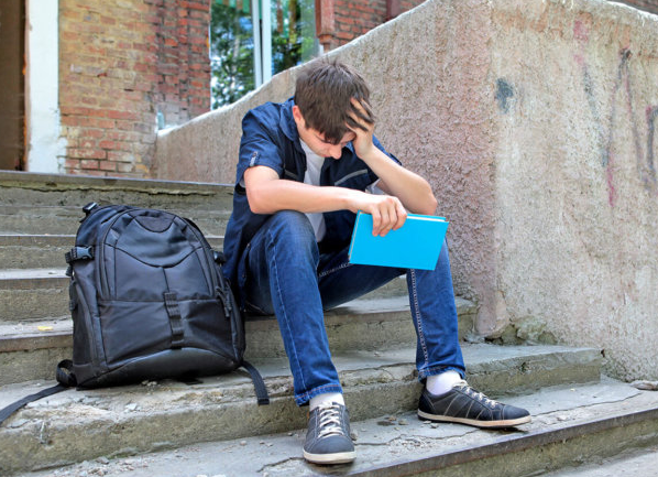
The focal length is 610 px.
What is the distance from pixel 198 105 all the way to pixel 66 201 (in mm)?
2915

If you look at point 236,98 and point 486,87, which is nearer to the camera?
point 486,87

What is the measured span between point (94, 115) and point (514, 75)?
3.91 m

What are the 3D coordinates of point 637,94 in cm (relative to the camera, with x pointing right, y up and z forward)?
(141, 66, 277)

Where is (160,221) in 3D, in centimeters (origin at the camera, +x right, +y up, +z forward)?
(-51, 5, 184)

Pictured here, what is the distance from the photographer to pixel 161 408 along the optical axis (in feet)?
5.20

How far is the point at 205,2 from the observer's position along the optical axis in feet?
18.8

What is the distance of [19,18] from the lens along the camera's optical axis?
526 centimetres

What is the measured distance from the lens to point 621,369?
2.62 m

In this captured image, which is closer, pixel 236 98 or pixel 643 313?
pixel 643 313

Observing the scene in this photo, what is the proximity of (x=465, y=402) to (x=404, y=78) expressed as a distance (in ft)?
5.06

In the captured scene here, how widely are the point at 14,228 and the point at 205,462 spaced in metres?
1.67

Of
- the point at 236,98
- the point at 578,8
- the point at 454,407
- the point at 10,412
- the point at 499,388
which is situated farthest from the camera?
the point at 236,98

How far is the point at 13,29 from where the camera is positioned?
5.47 metres

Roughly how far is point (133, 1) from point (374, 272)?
4382 millimetres

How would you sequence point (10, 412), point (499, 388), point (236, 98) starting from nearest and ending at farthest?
point (10, 412) < point (499, 388) < point (236, 98)

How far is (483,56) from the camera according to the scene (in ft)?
7.83

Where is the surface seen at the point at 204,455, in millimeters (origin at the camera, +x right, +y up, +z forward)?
(-318, -551, 1548)

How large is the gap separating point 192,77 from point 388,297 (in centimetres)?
383

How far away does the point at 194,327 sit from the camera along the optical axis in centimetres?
167

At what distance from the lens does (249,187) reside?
1.78m

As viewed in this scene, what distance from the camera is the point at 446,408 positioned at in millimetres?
1801
